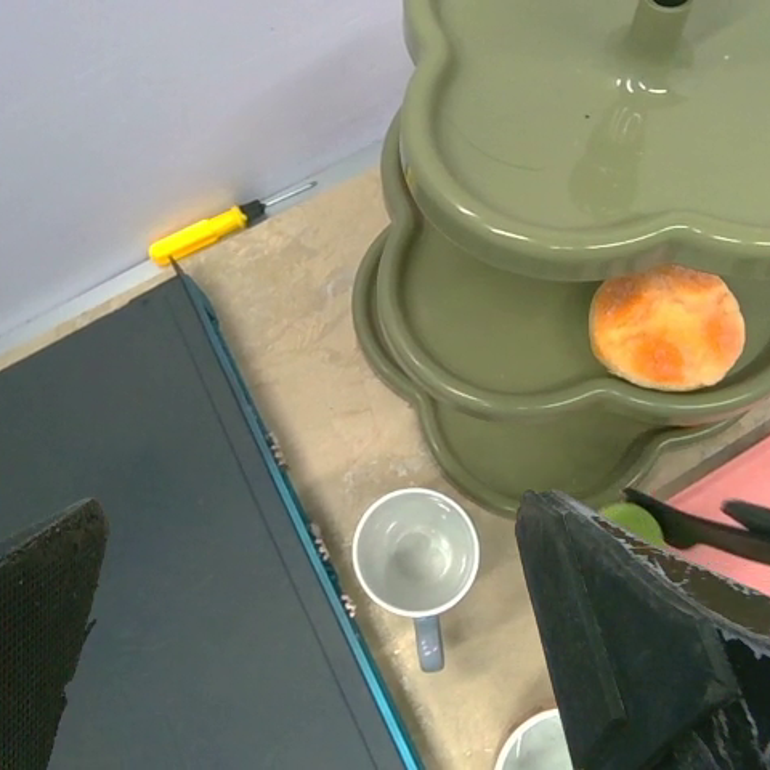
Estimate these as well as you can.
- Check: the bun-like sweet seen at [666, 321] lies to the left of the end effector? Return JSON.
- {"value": false}
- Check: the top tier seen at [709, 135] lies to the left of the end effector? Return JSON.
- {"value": false}
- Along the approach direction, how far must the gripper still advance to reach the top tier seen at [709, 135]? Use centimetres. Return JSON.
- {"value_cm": 15.0}
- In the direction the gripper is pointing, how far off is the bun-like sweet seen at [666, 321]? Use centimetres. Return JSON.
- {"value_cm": 14.7}
